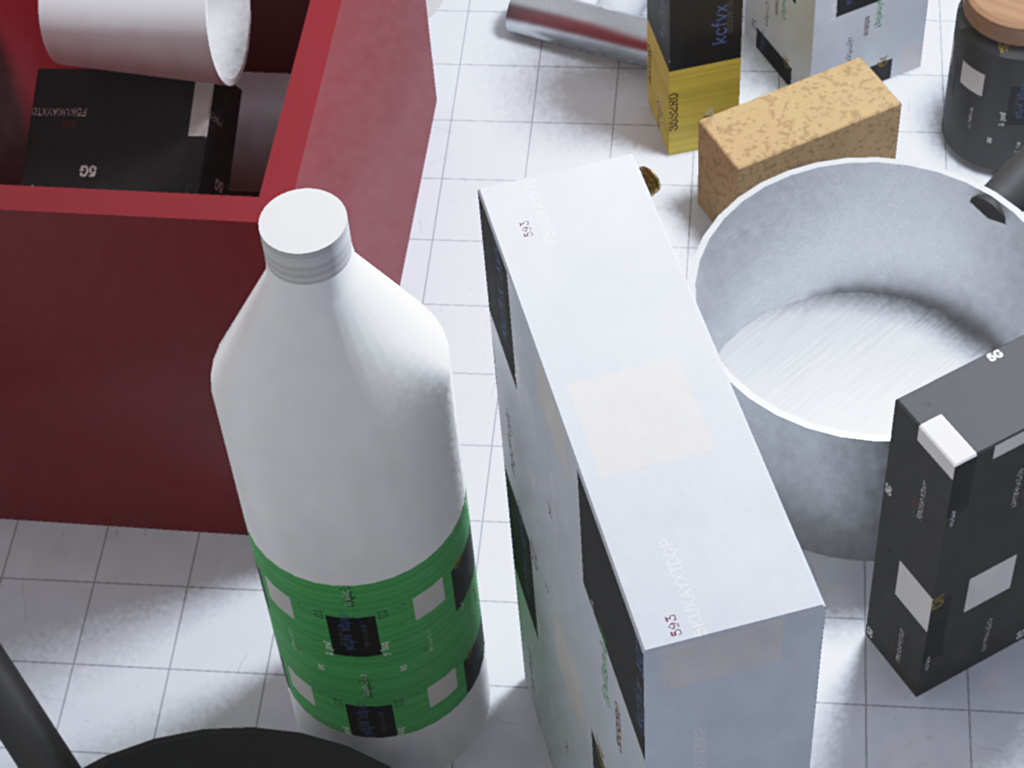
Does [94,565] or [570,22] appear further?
[570,22]

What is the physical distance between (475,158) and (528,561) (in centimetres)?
38.7

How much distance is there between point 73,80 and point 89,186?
55mm

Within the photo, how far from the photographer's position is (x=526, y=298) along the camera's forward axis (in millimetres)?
711

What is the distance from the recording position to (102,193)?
0.886m

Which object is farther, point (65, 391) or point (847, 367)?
point (847, 367)

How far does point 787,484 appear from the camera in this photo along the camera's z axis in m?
0.989

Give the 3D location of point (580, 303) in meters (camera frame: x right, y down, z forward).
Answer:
(0.022, -0.026, 0.708)

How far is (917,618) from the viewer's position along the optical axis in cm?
93.1

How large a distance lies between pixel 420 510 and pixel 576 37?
18.87 inches

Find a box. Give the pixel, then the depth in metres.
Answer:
(130, 132), 1.036 metres

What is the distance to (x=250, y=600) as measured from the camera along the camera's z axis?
102.2 centimetres

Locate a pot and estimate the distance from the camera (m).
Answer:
[854, 318], 1.104 m

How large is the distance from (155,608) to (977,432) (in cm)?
39.6

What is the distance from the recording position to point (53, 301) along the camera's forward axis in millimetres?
925

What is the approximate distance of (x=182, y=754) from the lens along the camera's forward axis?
0.929m

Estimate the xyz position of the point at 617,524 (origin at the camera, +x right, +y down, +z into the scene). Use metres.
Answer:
(0.031, 0.042, 0.653)

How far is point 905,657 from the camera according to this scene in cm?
96.1

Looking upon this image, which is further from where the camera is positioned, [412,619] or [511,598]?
[511,598]
